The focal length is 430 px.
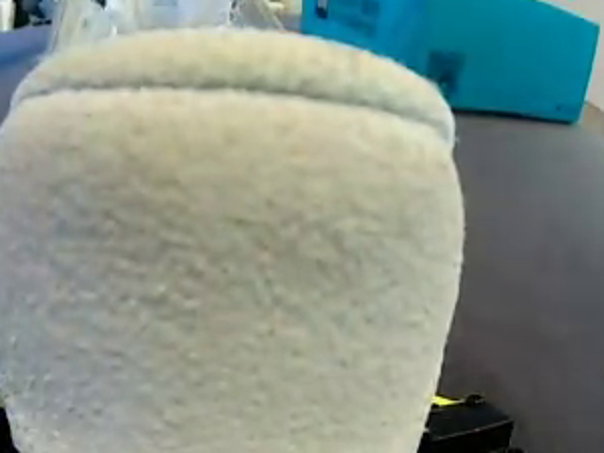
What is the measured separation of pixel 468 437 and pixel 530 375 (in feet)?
0.36

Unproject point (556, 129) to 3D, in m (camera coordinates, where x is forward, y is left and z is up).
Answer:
(0.441, -0.317, 0.112)

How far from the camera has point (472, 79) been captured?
0.40 m

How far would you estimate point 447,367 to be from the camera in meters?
0.16

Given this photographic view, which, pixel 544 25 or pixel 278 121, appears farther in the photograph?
pixel 544 25

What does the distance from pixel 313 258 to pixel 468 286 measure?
0.17 m

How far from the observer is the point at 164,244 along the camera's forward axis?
46 mm

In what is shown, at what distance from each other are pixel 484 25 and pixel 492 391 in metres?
0.35

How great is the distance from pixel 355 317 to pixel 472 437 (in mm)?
46

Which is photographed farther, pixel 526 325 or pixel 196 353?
pixel 526 325

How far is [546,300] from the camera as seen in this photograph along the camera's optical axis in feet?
0.64

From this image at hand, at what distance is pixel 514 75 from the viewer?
1.344 ft

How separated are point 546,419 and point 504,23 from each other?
37.9 cm

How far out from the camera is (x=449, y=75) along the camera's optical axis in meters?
0.39

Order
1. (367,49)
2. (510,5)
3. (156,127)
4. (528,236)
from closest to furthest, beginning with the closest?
(156,127)
(528,236)
(510,5)
(367,49)

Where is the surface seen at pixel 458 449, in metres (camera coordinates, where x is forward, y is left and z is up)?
(0.072, -0.033, -0.043)

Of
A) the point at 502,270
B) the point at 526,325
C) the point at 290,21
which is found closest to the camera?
the point at 526,325

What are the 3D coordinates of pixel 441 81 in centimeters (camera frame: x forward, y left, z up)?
(39.0, -14.4, 14.0)

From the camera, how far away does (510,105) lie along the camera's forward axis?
432 mm

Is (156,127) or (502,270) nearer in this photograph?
(156,127)

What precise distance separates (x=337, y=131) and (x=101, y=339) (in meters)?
0.04

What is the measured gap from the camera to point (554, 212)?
0.906 ft

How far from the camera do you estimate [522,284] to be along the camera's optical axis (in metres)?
0.20
